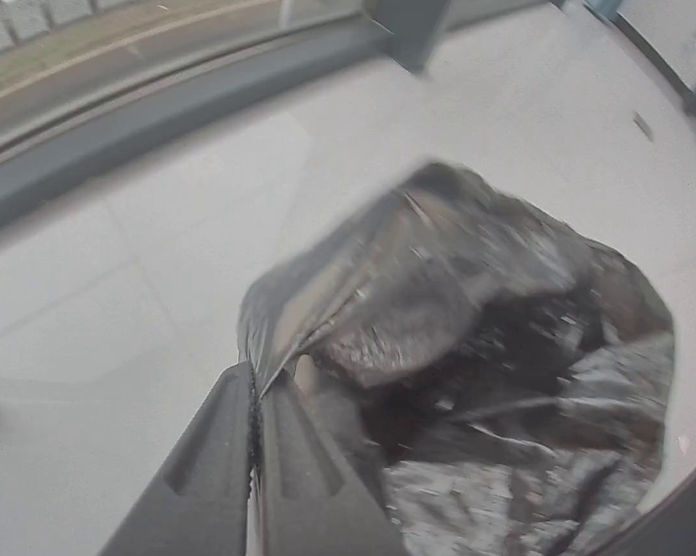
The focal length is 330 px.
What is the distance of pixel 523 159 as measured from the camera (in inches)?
26.95

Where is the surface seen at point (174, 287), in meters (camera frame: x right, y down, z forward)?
(-0.206, 0.018, 0.374)

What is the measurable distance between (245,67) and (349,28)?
0.274 meters

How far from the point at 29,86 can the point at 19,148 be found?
0.295 ft

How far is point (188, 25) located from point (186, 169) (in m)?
0.233

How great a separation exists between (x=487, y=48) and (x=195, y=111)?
87.2 centimetres

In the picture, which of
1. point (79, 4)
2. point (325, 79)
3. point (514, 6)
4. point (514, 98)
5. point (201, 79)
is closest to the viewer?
point (79, 4)

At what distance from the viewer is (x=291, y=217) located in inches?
18.03

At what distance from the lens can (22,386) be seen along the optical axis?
0.893 ft

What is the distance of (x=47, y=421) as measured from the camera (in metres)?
0.277

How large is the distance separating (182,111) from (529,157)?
70.3cm

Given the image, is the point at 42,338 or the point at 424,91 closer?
the point at 42,338

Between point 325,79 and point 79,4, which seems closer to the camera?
point 79,4

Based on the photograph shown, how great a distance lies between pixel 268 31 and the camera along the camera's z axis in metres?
0.490

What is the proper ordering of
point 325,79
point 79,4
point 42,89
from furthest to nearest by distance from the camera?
point 325,79 > point 42,89 > point 79,4

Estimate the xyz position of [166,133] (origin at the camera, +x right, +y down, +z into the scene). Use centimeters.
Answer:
(-25.5, -20.4, 40.0)

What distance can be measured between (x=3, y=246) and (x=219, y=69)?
0.427 metres

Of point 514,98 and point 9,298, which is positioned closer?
point 9,298

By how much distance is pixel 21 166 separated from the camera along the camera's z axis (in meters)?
0.282

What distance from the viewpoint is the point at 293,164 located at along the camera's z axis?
0.485 metres

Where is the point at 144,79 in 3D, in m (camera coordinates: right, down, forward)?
(-0.289, -0.288, 0.372)

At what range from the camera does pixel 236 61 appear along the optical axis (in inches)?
17.80

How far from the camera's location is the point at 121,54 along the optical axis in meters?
0.329
